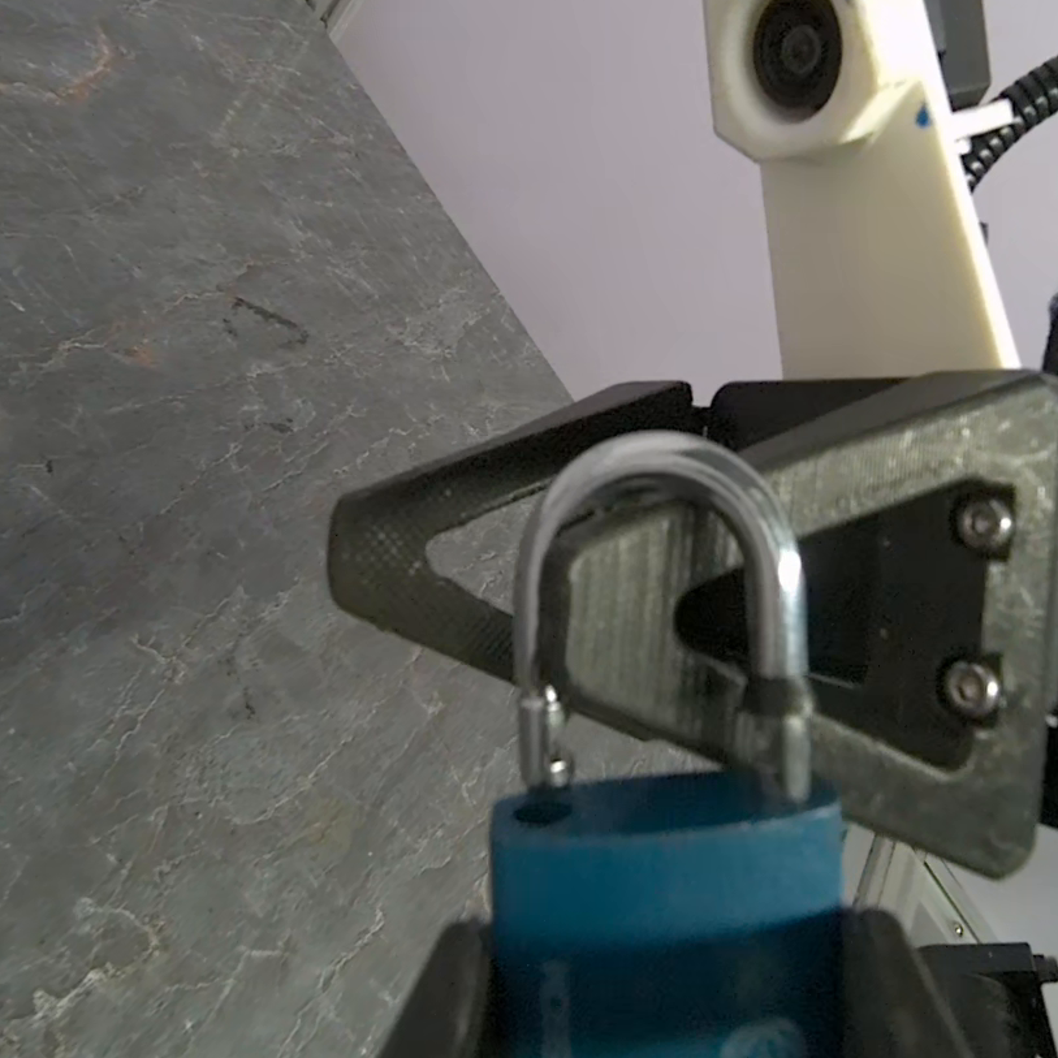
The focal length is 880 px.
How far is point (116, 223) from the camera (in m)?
0.426
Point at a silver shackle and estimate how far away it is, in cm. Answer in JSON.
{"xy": [647, 463], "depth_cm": 9.1}
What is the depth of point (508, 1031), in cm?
8.3
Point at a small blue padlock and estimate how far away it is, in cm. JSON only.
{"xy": [664, 929], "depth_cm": 8.2}
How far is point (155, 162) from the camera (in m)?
0.468
